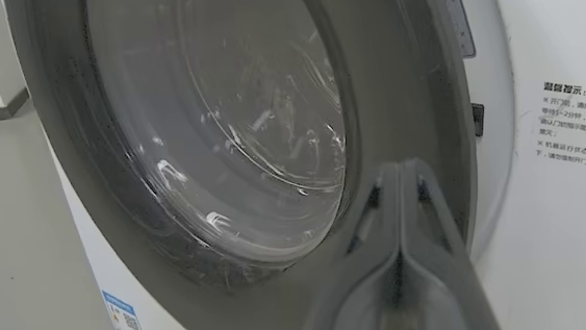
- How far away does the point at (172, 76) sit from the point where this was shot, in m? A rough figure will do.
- Somewhere near 0.52 m.
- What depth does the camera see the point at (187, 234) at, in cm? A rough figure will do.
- That's 53 cm.
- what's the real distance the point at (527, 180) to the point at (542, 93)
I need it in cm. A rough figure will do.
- It's about 6 cm.
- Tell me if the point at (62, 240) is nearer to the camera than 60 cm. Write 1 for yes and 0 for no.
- 0
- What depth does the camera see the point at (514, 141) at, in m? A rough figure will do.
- About 0.30 m from the camera.
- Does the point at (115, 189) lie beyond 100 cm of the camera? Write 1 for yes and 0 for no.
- 0
